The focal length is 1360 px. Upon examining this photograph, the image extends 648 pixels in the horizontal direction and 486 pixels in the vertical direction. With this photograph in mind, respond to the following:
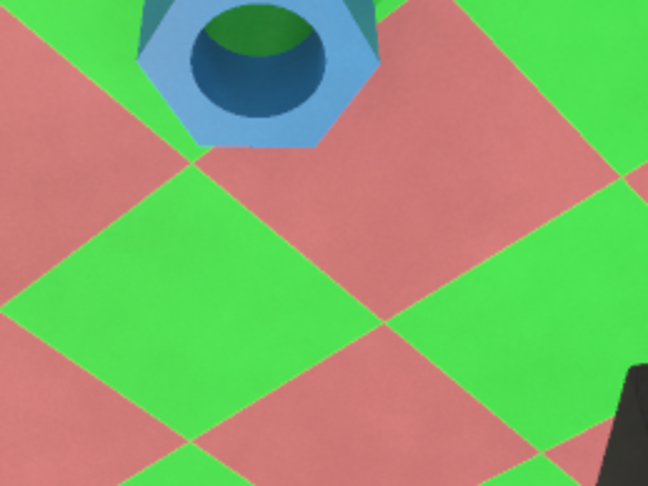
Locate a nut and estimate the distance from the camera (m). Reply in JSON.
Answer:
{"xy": [263, 83], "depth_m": 0.221}

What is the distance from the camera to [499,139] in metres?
0.240

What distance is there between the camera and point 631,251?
0.259m

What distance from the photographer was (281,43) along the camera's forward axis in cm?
22.6

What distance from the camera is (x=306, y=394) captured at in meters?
0.283

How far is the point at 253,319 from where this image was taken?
0.268 metres

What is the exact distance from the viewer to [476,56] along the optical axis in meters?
0.229

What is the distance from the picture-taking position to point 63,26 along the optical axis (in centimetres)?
22.2
